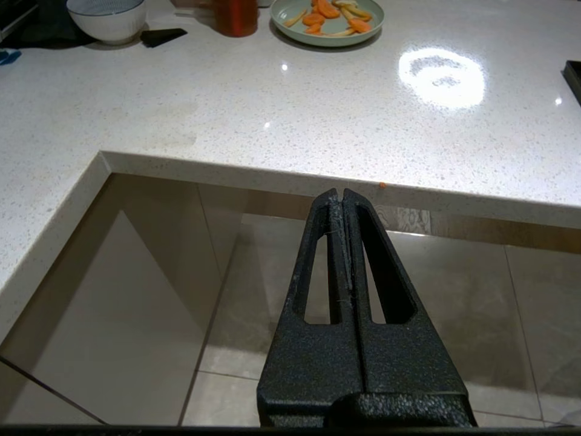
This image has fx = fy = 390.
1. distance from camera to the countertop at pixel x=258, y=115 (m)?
approximately 0.53 m
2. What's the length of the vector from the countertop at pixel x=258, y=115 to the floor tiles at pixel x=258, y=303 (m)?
approximately 0.88 m
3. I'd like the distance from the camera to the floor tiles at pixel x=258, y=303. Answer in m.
approximately 1.30 m
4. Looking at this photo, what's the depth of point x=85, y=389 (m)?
approximately 0.55 m
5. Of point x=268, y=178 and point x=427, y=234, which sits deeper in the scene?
point x=427, y=234
